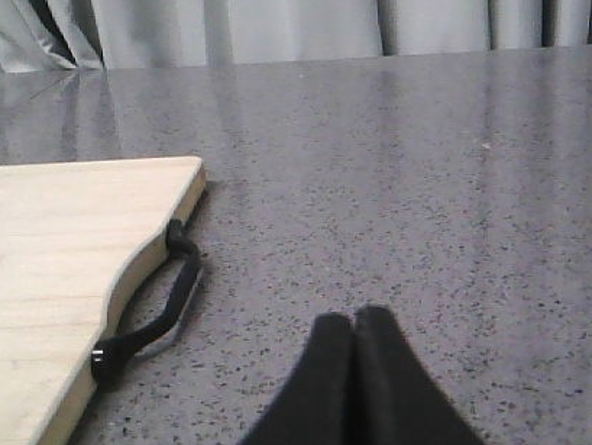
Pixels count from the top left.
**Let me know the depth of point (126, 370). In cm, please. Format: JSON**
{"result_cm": 28.7}

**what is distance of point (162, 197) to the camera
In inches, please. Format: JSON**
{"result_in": 15.3}

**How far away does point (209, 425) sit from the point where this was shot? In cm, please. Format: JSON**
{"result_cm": 25.4}

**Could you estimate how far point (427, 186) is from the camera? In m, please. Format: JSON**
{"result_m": 0.415}

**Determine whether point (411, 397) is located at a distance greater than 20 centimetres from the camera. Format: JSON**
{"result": false}

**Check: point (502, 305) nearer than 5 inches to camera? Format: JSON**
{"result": false}

